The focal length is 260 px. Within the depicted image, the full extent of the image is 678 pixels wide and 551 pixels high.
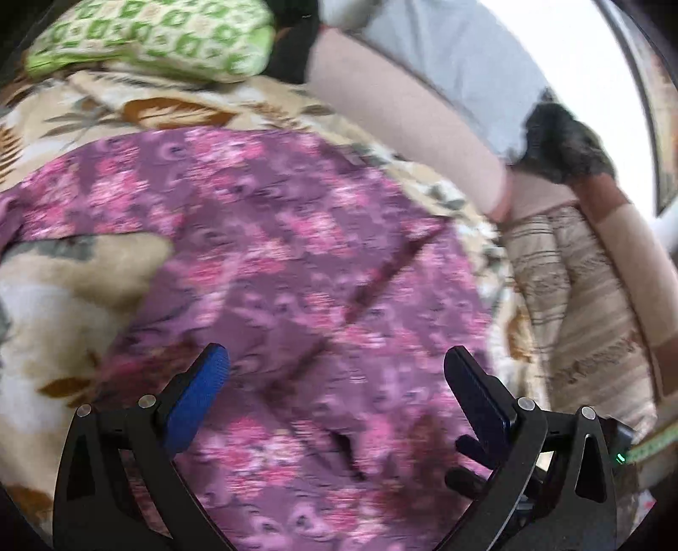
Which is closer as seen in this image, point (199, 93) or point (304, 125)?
point (199, 93)

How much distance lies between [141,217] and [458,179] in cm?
64.8

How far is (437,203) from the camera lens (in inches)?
21.41

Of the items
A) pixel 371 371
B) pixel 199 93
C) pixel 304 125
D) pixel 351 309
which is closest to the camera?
pixel 371 371

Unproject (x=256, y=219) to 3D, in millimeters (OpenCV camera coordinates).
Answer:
(-72, -53, 226)

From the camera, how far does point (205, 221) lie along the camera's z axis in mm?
170

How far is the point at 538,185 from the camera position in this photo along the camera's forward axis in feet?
2.17

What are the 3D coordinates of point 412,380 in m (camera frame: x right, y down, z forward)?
(0.071, 0.095, 0.222)

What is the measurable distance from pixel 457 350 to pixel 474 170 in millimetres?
640

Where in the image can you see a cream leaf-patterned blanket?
(76,276)

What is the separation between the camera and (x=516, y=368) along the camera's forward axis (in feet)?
1.22

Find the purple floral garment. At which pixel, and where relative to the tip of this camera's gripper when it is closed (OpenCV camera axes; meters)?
[271,263], offset (-0.056, -0.047, 0.093)

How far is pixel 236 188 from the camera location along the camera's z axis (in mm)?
202

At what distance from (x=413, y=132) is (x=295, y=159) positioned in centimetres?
36.4

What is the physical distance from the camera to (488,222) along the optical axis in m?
0.65

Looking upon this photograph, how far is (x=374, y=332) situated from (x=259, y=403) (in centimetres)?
12.1

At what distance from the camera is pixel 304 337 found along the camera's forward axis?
19.3 centimetres

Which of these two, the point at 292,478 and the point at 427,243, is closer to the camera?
the point at 292,478

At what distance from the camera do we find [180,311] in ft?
0.34
